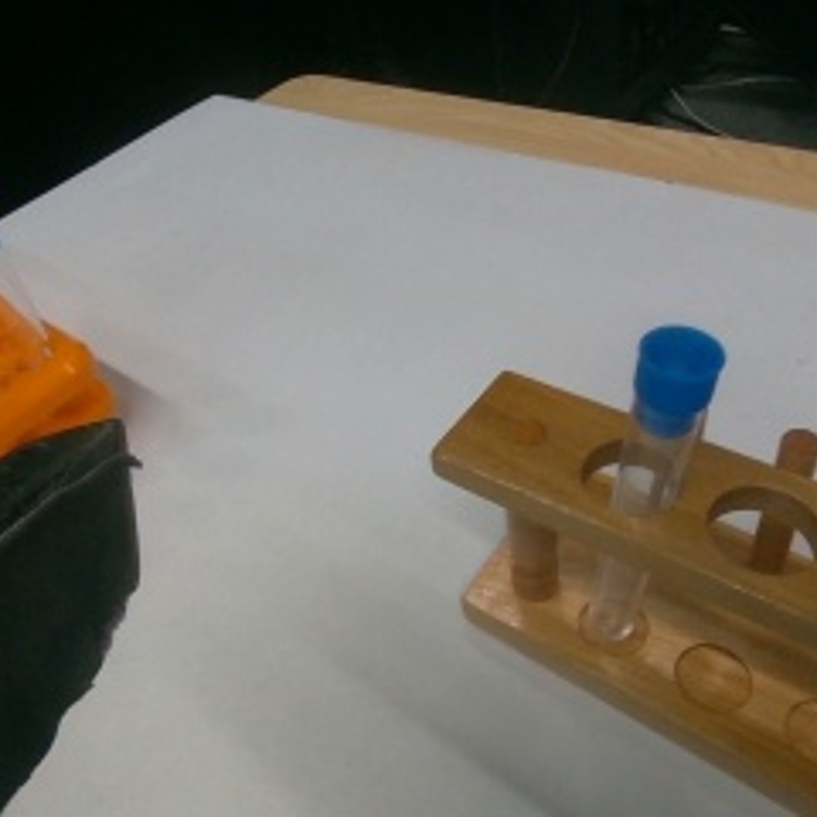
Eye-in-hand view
1. Drag the varnished wooden rack at pixel <757, 672> horizontally toward the nearest side edge of the frame. Which of its sides is at the back, right or left?
left
2. Does the left side of the frame lie nearer to the varnished wooden rack at pixel <757, 672> than the right side does?
no
